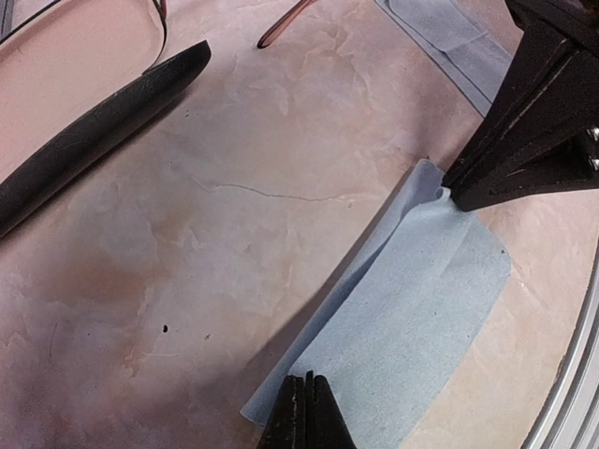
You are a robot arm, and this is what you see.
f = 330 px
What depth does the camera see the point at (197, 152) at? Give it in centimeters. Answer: About 14.3 cm
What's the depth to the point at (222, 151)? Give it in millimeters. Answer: About 145 mm
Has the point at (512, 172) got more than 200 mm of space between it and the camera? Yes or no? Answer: No
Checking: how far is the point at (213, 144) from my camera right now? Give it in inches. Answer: About 5.7 in
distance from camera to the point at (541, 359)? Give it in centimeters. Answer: About 13.1 cm
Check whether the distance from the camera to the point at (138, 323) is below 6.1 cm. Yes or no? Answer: No
